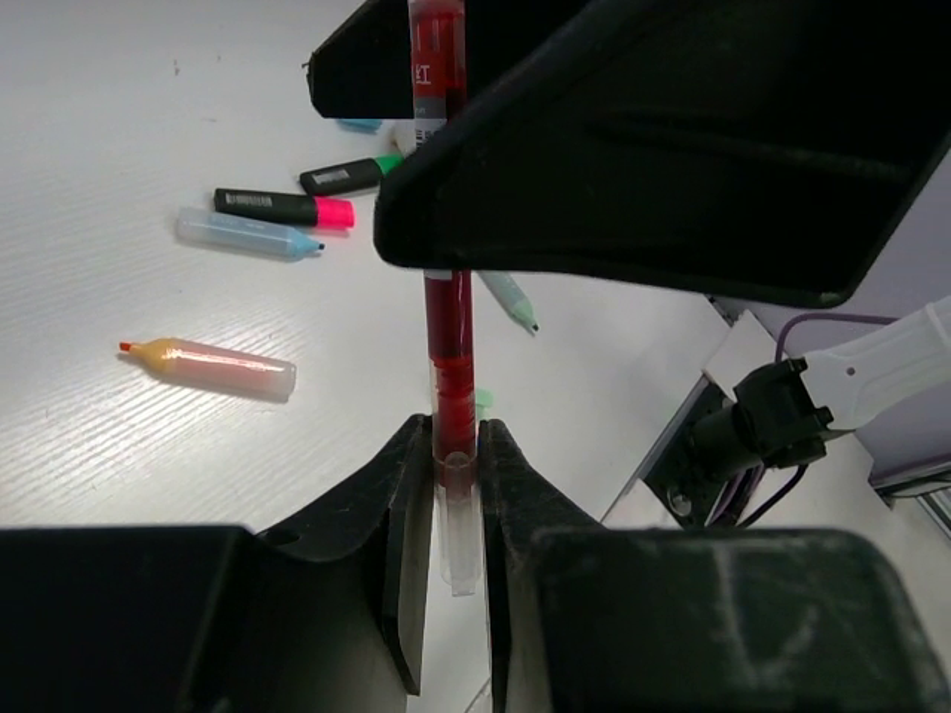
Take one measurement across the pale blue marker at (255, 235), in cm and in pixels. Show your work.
Real span ~ 10.2 cm
Endpoints: (177, 222), (323, 248)
Apparent span = sqrt((323 - 177)**2 + (248 - 222)**2) = 148 px
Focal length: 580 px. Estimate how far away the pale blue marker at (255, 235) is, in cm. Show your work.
Depth = focal length * real span / apparent span = 580 * 10.2 / 148 = 40.0 cm
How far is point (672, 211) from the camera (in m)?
0.089
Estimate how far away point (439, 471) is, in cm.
13.2
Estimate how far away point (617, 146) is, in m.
0.081
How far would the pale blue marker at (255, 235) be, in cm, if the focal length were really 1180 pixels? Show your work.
Depth = focal length * real span / apparent span = 1180 * 10.2 / 148 = 81.3 cm
